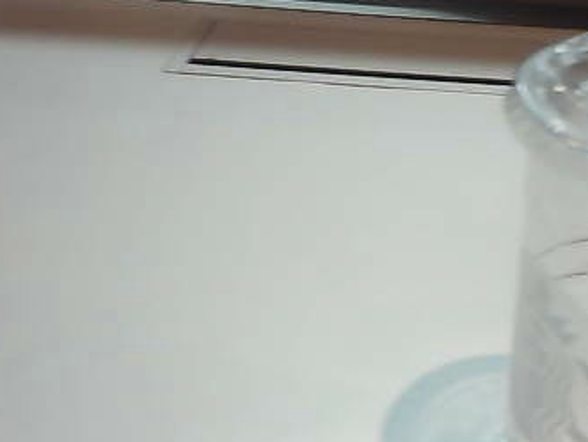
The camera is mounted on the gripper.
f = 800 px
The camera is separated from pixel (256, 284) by 0.371 m.
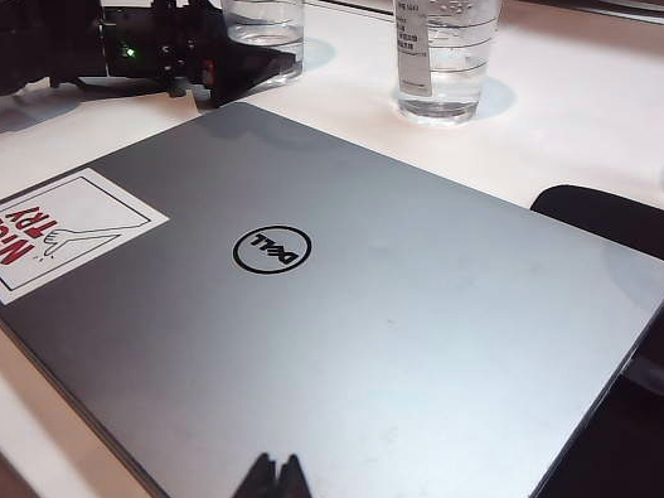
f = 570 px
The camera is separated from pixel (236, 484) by 0.190 m.
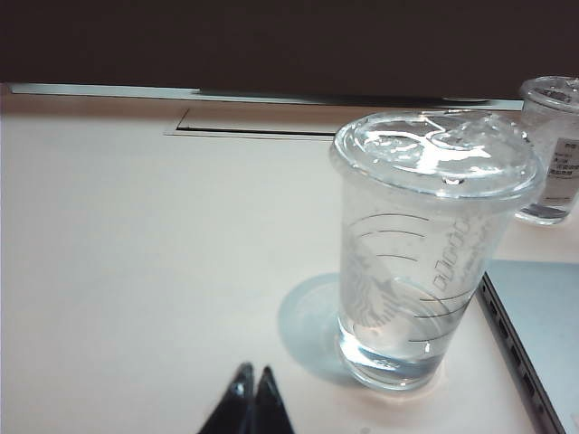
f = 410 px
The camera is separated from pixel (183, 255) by 0.352 m.
